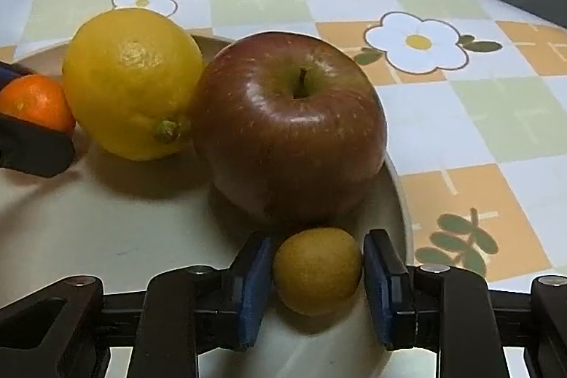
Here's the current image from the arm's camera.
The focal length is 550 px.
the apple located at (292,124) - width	62 mm
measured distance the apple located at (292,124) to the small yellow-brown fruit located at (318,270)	41 mm
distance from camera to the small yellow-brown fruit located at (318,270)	142 mm
